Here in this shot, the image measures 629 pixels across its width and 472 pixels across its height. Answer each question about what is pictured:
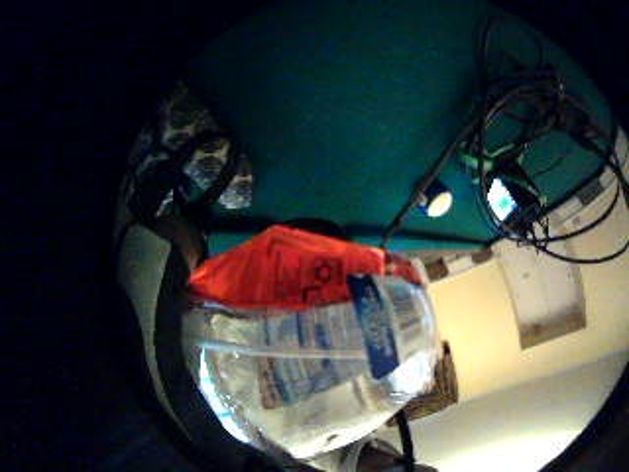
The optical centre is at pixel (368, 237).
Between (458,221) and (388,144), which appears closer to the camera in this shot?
(388,144)

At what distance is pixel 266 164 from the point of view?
137mm

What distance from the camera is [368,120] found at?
12.4 cm

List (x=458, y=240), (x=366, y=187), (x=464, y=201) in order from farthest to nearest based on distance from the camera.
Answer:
(x=458, y=240) → (x=464, y=201) → (x=366, y=187)

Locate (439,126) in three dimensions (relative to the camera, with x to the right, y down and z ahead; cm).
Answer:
(7.4, -11.7, 13.2)

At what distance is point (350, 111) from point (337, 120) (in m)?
0.015

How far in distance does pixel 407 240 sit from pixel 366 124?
0.259m

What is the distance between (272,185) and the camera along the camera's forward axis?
0.166 m

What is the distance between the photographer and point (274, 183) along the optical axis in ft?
0.539

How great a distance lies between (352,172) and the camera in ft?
0.599

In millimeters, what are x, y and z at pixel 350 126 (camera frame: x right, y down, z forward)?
(-17, -104, 127)

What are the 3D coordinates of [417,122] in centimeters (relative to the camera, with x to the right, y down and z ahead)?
(4.8, -11.5, 12.9)

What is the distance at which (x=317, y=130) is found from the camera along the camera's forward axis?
123 millimetres

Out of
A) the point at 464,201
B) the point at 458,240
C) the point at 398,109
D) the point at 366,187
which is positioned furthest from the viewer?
the point at 458,240

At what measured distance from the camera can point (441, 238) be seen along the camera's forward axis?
43.8cm

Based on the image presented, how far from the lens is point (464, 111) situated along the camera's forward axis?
109 mm

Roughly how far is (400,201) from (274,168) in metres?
0.193

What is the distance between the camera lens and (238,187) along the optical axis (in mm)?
108

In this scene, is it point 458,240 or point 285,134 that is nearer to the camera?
point 285,134

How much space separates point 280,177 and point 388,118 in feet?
0.436

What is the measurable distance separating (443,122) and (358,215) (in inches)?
7.41

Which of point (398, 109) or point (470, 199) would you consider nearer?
point (398, 109)

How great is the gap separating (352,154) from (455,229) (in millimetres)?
394
